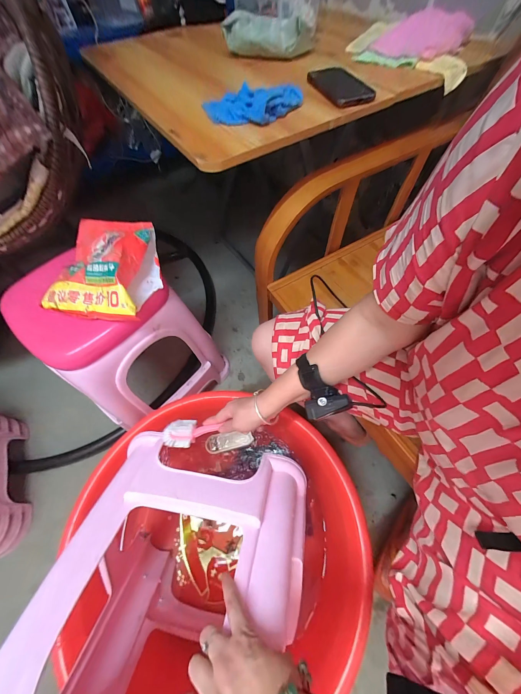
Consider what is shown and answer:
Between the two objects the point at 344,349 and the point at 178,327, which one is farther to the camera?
the point at 178,327

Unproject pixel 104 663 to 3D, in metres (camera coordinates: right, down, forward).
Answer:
(-0.282, 0.575, 0.456)

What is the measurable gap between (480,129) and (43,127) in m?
0.592

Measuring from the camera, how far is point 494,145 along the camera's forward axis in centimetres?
16.1

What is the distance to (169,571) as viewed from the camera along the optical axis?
2.072 ft

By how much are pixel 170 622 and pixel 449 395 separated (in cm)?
74.3

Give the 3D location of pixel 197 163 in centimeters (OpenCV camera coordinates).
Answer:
(-10.1, -29.3, 40.1)

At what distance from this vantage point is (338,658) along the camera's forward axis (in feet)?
1.505

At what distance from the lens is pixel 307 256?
3.703 ft

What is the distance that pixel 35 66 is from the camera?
0.405 m

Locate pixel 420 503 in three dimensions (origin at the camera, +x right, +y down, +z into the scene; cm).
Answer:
(25.7, 25.2, 40.3)

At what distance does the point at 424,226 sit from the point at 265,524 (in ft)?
1.552

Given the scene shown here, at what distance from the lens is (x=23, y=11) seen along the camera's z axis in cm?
36.7

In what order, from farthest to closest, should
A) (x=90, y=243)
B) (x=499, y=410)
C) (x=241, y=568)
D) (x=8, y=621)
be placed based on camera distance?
(x=8, y=621) > (x=90, y=243) > (x=241, y=568) > (x=499, y=410)

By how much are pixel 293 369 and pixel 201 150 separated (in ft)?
1.281

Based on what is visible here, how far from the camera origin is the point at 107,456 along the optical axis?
0.611 meters

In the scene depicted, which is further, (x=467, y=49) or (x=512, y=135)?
(x=467, y=49)

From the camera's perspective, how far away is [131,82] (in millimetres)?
558

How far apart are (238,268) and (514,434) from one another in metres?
1.167

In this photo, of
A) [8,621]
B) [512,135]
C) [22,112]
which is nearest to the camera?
[512,135]

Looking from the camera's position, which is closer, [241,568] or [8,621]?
[241,568]

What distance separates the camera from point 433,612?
1.033ft

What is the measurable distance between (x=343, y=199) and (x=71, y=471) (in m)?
1.078
